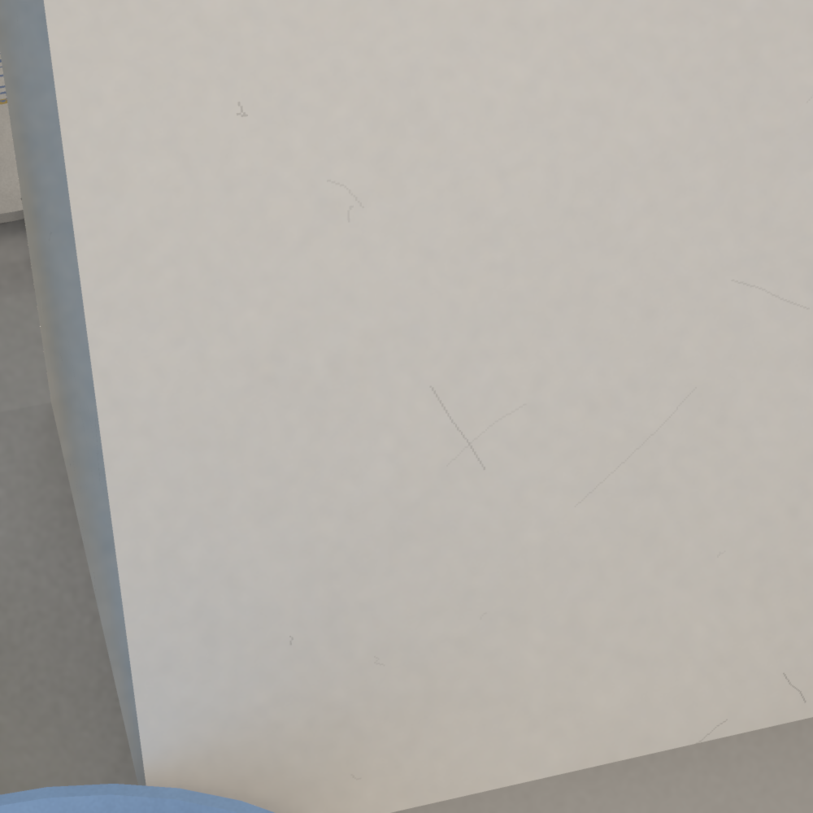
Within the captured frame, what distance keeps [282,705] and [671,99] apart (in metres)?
0.13

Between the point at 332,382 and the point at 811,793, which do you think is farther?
the point at 811,793

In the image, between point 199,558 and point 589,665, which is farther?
point 589,665

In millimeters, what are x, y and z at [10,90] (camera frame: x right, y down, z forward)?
(-100, -80, 411)

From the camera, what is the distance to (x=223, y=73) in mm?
250

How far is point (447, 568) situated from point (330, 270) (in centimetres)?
6.7

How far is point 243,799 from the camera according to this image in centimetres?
31.7

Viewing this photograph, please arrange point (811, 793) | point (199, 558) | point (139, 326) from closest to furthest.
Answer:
point (139, 326) < point (199, 558) < point (811, 793)

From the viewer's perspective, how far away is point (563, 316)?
0.944 ft

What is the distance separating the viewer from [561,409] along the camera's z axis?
0.30 meters

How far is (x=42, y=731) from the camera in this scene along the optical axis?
0.35 meters

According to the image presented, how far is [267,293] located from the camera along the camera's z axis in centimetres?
26.9

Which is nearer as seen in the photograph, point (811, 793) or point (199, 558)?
point (199, 558)

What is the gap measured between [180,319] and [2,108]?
1.155 ft

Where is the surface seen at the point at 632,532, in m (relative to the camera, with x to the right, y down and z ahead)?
(0.044, 0.024, 0.315)

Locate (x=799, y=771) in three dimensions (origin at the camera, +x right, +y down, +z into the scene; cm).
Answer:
(8.2, 7.6, 33.8)

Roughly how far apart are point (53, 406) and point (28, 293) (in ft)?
0.31

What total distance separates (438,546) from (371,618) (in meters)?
0.02

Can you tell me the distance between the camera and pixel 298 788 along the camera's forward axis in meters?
0.32

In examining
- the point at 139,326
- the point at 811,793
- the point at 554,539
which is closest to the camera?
the point at 139,326

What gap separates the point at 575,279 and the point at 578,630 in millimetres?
77

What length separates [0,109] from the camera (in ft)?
1.93

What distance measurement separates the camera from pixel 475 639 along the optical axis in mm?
316
